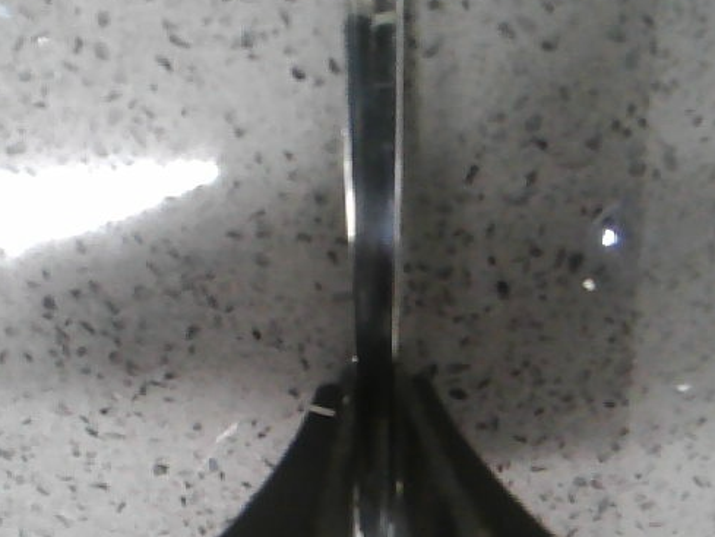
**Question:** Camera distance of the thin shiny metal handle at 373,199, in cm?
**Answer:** 11.2 centimeters.

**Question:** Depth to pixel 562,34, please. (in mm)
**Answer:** 105 millimeters.

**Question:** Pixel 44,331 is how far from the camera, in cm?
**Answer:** 11.7 centimeters.

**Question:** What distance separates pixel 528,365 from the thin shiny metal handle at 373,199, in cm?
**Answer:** 4.1 centimeters.

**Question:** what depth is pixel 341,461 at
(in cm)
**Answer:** 9.1 centimeters.

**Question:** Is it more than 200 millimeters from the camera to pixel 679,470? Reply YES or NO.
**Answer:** NO.

